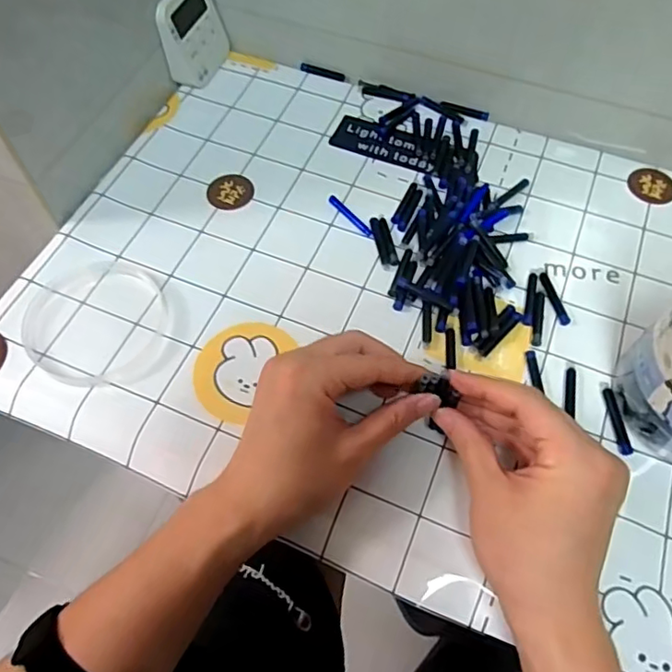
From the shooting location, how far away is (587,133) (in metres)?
0.531

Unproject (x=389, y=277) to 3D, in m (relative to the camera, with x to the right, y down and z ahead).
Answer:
(0.042, -0.046, 0.463)

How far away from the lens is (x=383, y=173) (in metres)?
0.521

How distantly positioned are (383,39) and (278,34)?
0.111m

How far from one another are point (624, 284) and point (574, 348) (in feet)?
0.258

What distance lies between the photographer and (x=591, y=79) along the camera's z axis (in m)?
0.502

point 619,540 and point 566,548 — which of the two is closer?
point 566,548

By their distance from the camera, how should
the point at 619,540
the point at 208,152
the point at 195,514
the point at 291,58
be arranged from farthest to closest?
the point at 291,58, the point at 208,152, the point at 619,540, the point at 195,514

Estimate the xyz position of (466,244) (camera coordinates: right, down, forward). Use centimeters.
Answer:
(10.2, -7.1, 45.5)

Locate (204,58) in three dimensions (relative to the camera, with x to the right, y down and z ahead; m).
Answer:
(-0.130, -0.274, 0.573)

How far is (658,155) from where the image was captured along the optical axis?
0.520 metres

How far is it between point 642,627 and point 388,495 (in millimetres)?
162

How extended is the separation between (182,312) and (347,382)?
169 millimetres

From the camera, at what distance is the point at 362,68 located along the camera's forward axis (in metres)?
0.573

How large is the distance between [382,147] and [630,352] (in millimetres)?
276

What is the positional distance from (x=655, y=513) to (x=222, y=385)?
0.977 feet

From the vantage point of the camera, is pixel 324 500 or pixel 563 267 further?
pixel 563 267

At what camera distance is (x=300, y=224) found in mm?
490

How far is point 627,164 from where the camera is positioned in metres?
0.527

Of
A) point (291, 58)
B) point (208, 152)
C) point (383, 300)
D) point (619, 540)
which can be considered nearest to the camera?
point (619, 540)

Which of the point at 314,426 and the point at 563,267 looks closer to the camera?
the point at 314,426

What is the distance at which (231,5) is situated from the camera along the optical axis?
1.883 ft

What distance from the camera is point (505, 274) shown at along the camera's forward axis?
463 mm
